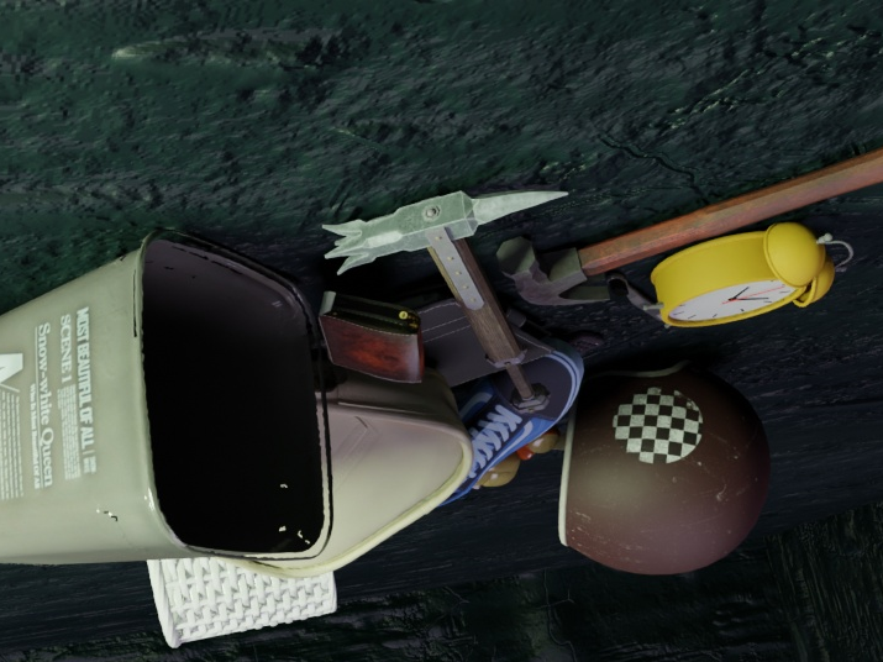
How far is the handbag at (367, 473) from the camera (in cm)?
96.5
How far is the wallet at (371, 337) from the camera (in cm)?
80.2
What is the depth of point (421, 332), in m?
0.924
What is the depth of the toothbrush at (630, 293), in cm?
95.7
